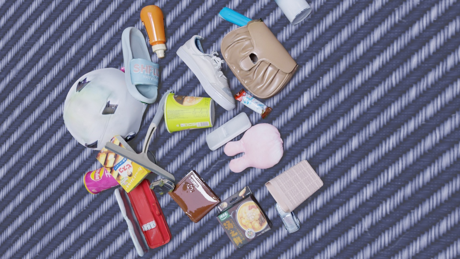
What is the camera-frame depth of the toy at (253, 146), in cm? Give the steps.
Edge pixels: (223, 149), (283, 149)
Real span across the view ≈ 16.0 cm
Span in the image = 283 − 223 = 60 px
Focal length ≈ 330 px
Distance = focal length × real span ÷ span in the image = 330 × 16.0 ÷ 60 = 88.0 cm
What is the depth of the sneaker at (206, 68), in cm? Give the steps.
Edge pixels: (186, 41), (235, 105)
Real span across the view ≈ 22.2 cm
Span in the image = √((235 − 186)² + (105 − 41)²) = 81 px
Distance = focal length × real span ÷ span in the image = 330 × 22.2 ÷ 81 = 90.4 cm
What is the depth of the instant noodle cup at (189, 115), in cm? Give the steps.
Edge pixels: (164, 112), (214, 112)
Real span across the view ≈ 14.0 cm
Span in the image = 214 − 164 = 50 px
Distance = focal length × real span ÷ span in the image = 330 × 14.0 ÷ 50 = 92.4 cm
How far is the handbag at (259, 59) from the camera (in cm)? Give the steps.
Edge pixels: (233, 29), (281, 89)
Real span across the view ≈ 20.2 cm
Span in the image = √((281 − 233)² + (89 − 29)²) = 77 px
Distance = focal length × real span ÷ span in the image = 330 × 20.2 ÷ 77 = 86.6 cm
